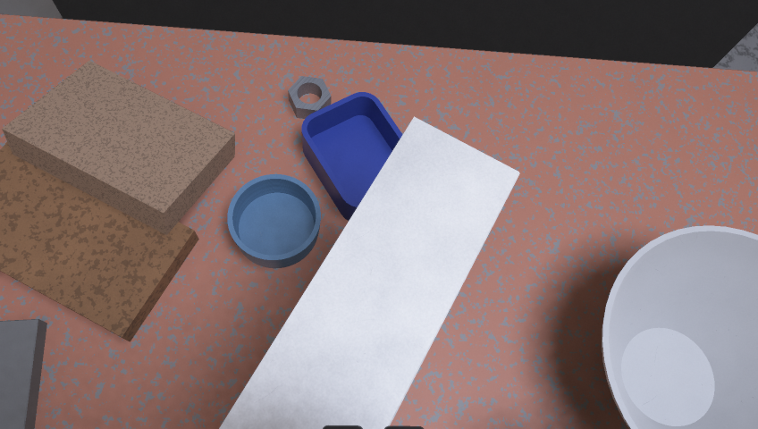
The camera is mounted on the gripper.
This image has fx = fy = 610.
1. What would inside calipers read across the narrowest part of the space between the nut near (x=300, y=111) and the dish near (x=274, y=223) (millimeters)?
54 millimetres.
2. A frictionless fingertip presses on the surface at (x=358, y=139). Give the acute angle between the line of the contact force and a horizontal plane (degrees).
90°.
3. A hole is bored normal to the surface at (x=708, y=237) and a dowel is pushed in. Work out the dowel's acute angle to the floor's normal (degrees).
69°.
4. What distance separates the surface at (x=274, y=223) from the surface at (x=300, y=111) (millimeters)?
81 millimetres.
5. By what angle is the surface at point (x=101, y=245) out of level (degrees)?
0°.
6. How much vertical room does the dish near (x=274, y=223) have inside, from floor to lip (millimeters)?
19 millimetres.
